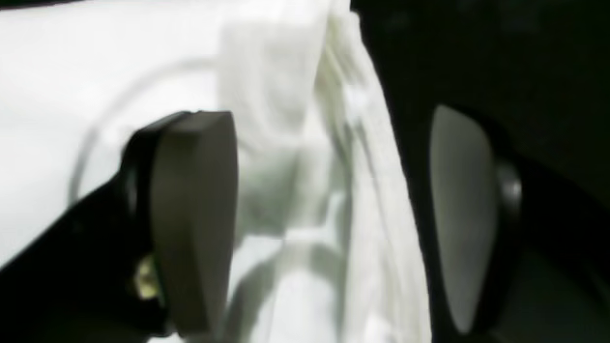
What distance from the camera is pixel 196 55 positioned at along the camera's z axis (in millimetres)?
158

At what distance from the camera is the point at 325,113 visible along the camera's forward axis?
15.8 cm

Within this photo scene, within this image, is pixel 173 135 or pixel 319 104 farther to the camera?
pixel 319 104

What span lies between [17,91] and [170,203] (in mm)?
112

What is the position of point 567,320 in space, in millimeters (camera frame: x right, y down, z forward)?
(34, 19, 67)

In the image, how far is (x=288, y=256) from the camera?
0.17 metres

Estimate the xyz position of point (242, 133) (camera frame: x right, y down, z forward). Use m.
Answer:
(-0.019, -0.012, 0.162)

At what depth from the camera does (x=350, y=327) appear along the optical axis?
0.561ft

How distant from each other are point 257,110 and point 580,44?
0.324 feet

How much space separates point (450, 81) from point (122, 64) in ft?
0.33

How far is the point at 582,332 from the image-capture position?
0.211 feet

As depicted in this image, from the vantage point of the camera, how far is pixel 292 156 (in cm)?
16.3

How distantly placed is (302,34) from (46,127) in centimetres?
8.4

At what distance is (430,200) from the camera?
0.17 m

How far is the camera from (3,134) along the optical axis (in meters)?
0.17

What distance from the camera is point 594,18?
0.499 feet

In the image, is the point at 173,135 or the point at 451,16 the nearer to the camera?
the point at 173,135

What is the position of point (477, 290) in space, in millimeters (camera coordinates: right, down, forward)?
(27, 19, 83)

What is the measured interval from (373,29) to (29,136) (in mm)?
110

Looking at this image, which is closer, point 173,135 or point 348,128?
point 173,135

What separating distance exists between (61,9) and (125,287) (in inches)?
4.41
